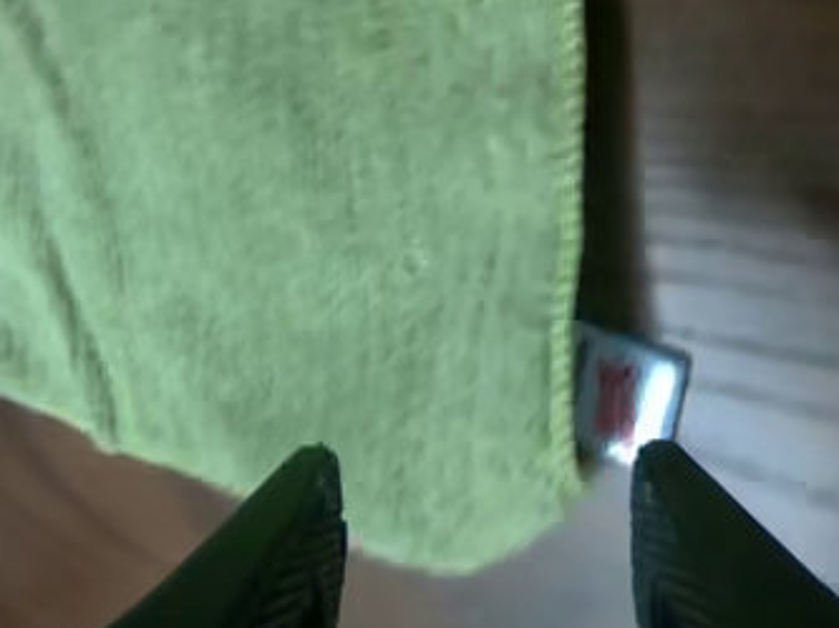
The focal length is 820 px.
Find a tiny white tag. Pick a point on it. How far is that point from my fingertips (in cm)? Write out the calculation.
Where the fingertips would meet: at (474, 506), depth ≈ 9.5 cm
Tiny white tag: at (628, 384), depth ≈ 14.0 cm
Forward = object depth − fingertip depth = 14.0 − 9.5 = 4.5 cm
Right of the fingertips ≈ 2.6 cm
Down from the fingertips ≈ -0.4 cm
Total distance = √(forward² + right² + down²) = √(4.5² + 2.6² + (-0.4)²) = 5.2 cm
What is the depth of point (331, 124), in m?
0.16
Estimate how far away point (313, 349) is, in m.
0.18
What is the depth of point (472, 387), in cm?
15.1
